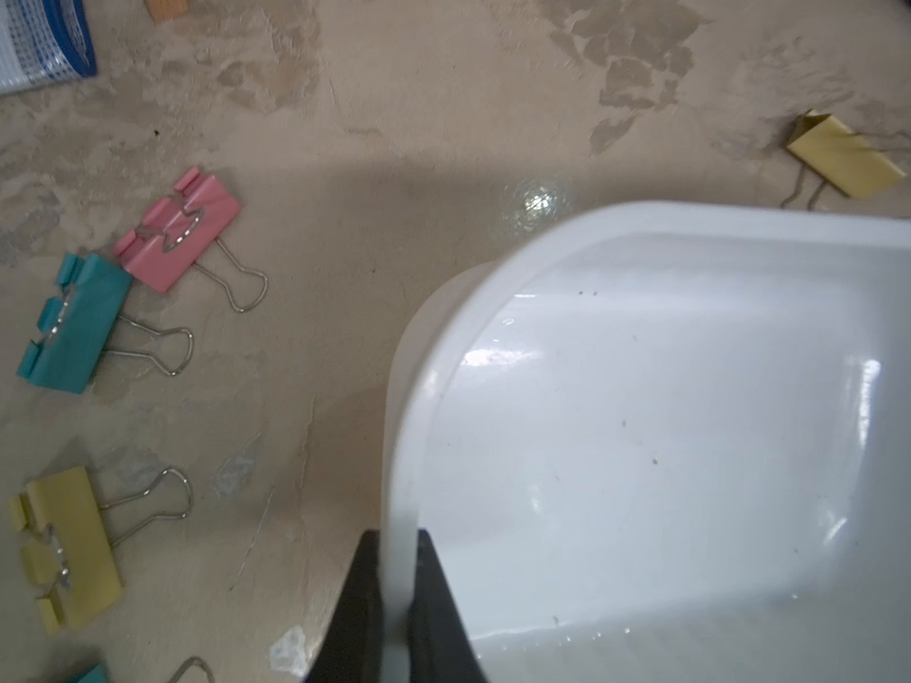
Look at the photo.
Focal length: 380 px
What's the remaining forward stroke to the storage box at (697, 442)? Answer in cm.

Roughly 5.8 centimeters

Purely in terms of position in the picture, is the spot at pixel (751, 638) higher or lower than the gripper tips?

Lower

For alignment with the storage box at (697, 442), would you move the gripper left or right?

Right

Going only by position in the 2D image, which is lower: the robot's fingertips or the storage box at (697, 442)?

The robot's fingertips

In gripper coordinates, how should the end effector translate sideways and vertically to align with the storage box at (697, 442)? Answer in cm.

12.2 centimeters right; 2.1 centimeters down

